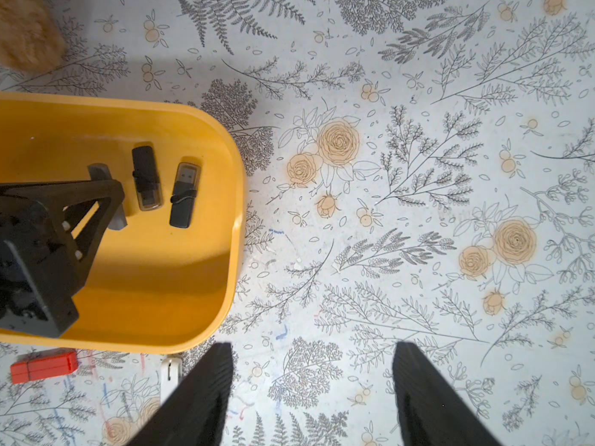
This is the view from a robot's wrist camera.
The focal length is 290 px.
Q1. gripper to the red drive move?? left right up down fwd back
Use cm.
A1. 24.8 centimetres left, 16.0 centimetres down and 10.2 centimetres forward in the hand's frame.

